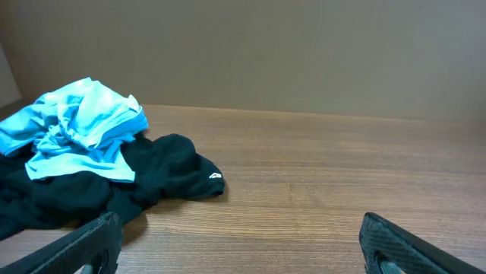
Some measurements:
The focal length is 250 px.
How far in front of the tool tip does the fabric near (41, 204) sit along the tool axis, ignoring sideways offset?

139 mm

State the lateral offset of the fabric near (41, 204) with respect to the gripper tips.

left 224 mm

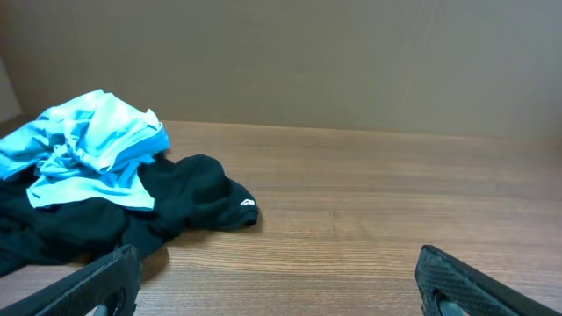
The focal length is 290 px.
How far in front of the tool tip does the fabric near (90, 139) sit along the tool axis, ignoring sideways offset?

244 mm

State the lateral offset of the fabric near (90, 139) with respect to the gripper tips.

left 229 mm

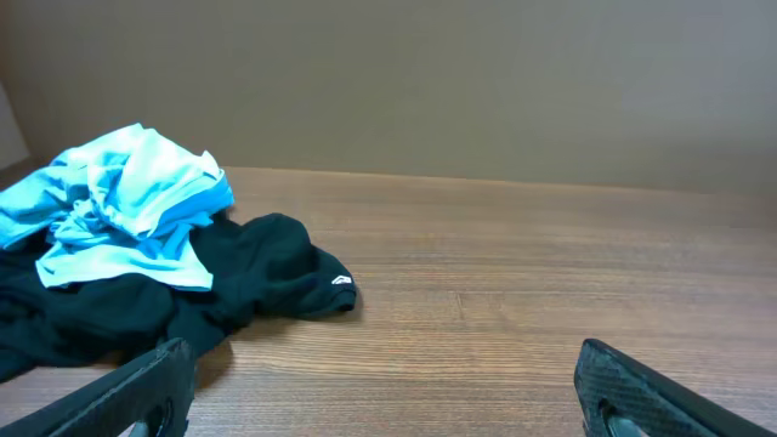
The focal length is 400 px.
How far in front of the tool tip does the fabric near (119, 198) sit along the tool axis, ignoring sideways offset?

238 mm

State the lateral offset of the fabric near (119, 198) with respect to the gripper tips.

left 231 mm

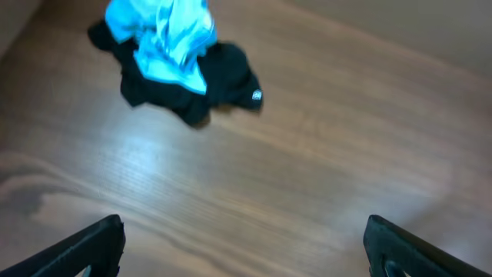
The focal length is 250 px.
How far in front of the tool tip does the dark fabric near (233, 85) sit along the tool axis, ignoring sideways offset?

439 mm

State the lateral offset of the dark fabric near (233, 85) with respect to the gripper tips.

left 27 mm

